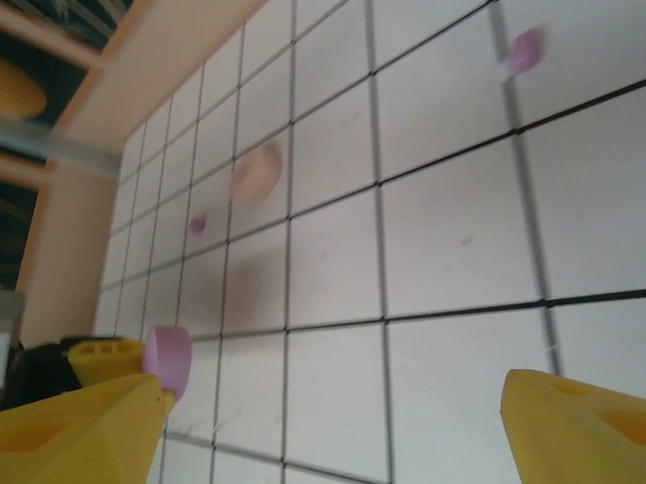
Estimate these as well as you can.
Along the approach axis, how far is the lilac earbud located at (525,51) ahead of the jaws?
=> Approximately 7.2 in.
Which way and how far, horizontally and vertically, to line the fingers up with the lilac earbud located at (525,51)?
=> Shift 4.4 in right and 2.8 in up.
